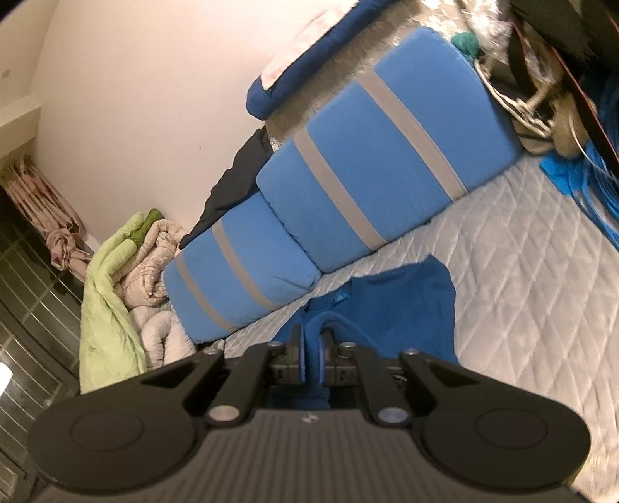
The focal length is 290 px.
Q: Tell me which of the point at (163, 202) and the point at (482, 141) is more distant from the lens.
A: The point at (163, 202)
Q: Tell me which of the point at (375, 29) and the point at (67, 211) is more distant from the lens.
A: The point at (67, 211)
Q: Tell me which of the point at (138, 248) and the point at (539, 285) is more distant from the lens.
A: The point at (138, 248)
